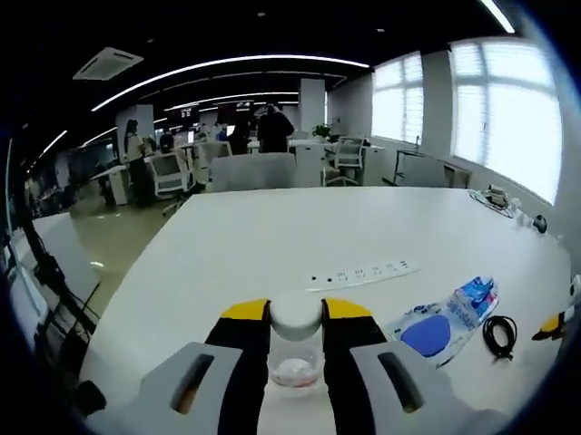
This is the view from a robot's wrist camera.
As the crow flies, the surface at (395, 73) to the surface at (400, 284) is four hundred seventeen centimetres.
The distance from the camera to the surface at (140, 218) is two hundred thirty-four centimetres.
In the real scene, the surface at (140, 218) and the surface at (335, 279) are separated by three hundred twenty-six centimetres, point to point.
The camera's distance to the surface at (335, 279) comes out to thirty-eight centimetres.
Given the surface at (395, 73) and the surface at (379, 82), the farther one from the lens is the surface at (379, 82).
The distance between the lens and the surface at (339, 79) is four hundred ninety-three centimetres.
